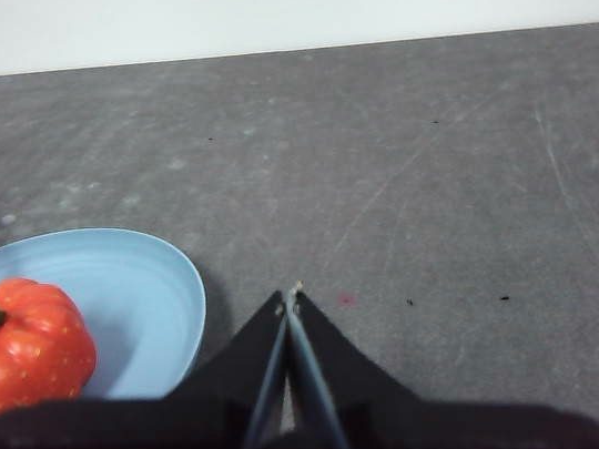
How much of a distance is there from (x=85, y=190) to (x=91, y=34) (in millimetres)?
400

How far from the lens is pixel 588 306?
0.914 feet

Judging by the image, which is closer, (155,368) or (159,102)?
(155,368)

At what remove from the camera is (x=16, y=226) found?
401 millimetres

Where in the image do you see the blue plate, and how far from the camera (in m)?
(136, 287), 0.320 m

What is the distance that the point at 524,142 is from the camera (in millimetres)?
431

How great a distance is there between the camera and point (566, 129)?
0.443 meters

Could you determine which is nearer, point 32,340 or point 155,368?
point 32,340

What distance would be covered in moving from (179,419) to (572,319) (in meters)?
0.270

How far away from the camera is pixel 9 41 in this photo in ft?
2.421

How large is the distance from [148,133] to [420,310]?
363 mm

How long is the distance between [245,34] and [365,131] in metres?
0.337

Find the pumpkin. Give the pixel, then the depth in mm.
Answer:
(2, 354), 214 mm

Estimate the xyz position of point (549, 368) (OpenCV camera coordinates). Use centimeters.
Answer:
(12.1, 7.0, 25.0)

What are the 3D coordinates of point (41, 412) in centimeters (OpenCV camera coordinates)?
(-2.8, 2.1, 5.5)

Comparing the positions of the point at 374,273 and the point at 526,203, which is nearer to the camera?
the point at 374,273

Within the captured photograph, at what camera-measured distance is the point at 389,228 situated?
351mm

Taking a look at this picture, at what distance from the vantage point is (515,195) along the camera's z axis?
368 mm

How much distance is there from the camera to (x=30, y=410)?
0.055 meters
